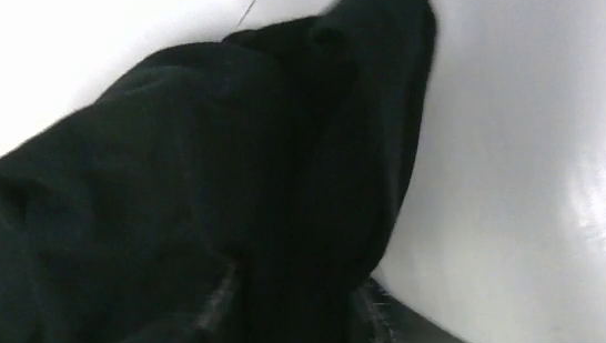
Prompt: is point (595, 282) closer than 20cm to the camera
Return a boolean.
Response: true

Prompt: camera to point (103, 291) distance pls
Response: 17.9cm

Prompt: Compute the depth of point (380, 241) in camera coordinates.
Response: 14.0cm

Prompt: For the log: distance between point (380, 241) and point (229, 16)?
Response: 8.3cm

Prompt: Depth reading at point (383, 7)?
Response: 12.6cm

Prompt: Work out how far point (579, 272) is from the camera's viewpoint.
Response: 12.8cm

